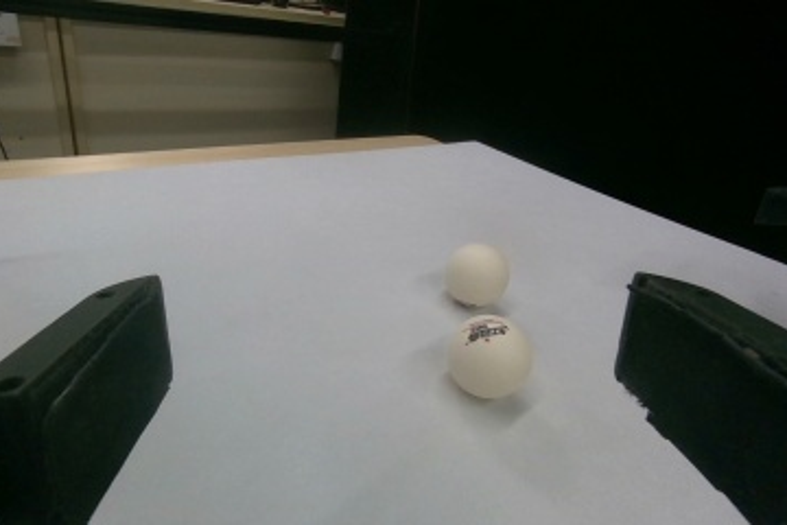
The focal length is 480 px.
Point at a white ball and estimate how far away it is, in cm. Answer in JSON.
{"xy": [490, 348], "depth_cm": 21.5}
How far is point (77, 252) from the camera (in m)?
0.29
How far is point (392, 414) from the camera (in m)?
0.22
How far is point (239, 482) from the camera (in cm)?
17.7
